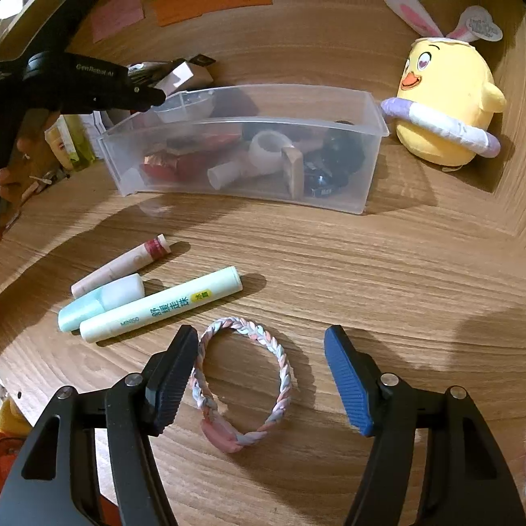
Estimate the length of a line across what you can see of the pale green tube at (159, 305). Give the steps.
True size: about 1.5 cm
Edge pixels: (155, 293), (164, 318)
Apparent size = sqrt((164 - 155)^2 + (318 - 293)^2) = 27 px
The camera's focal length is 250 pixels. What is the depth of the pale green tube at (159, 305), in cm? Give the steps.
Depth = focal length * true size / apparent size = 250 * 1.5 / 27 = 13.9 cm
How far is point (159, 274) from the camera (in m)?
0.167
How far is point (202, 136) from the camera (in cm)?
17.0
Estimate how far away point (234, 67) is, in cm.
31.9
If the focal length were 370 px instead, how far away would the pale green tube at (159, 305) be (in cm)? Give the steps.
Depth = focal length * true size / apparent size = 370 * 1.5 / 27 = 20.6 cm
